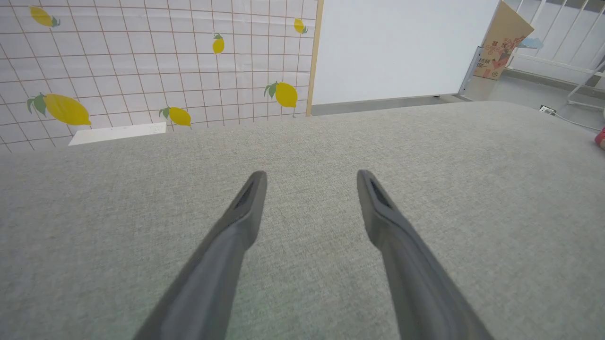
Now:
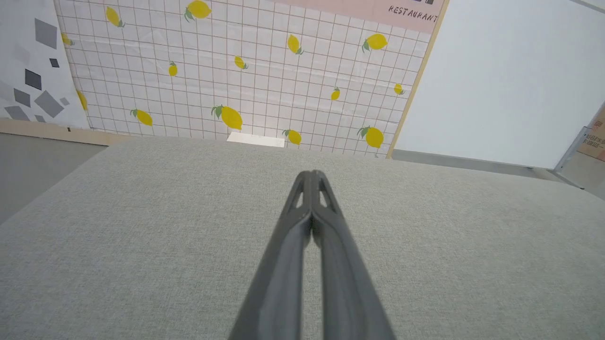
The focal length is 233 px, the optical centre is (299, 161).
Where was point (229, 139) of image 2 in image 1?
[72, 142]
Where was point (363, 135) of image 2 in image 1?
[272, 94]
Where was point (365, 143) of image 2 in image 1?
[277, 105]
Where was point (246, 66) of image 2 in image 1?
[56, 21]
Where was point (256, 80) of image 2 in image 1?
[84, 41]
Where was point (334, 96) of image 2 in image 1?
[218, 47]
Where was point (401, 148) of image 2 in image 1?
[318, 103]
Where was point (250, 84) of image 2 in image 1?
[75, 50]
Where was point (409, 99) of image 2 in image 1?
[315, 38]
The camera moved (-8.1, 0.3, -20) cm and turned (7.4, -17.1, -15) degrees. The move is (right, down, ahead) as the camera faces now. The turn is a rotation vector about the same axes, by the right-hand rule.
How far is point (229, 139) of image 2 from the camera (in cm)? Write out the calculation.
Match in image 1: (72, 142)
Lens distortion: too large to triangulate
Depth by eye ≈ 93.9 cm
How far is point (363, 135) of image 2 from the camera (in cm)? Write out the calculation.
Match in image 1: (272, 94)
Lens distortion: small
Without the rotation = (272, 94) rotated by (-7.4, 17.1, 15) degrees = (356, 129)
Parallax in x = 356 - 363 = -7 px, too small to triangulate
Depth by eye ≈ 98.1 cm
